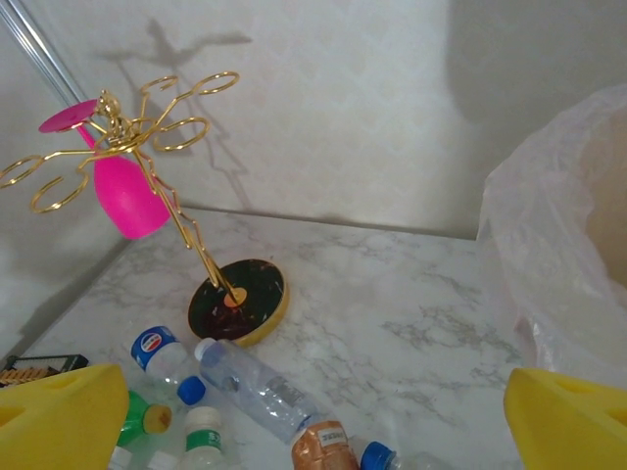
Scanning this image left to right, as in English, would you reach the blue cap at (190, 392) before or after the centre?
before
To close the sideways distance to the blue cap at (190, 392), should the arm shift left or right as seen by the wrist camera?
left
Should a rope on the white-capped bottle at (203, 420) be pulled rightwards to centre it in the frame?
yes
